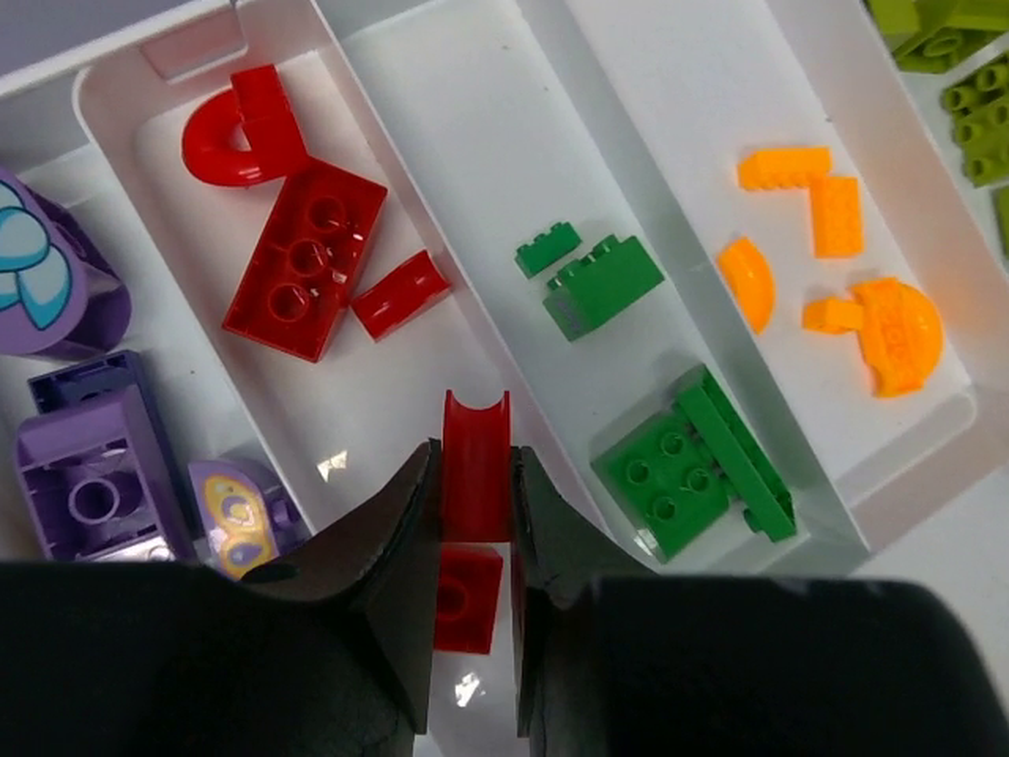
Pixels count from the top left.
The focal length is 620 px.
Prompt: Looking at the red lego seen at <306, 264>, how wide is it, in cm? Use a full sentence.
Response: The width across the red lego seen at <306, 264> works out to 3.3 centimeters.

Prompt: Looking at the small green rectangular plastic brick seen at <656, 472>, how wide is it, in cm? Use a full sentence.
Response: The width across the small green rectangular plastic brick seen at <656, 472> works out to 3.7 centimeters.

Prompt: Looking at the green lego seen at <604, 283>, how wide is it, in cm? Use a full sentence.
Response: The width across the green lego seen at <604, 283> works out to 2.3 centimeters.

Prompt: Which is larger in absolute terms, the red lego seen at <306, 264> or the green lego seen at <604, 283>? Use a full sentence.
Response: If the red lego seen at <306, 264> and the green lego seen at <604, 283> were placed side by side, the bigger would be the red lego.

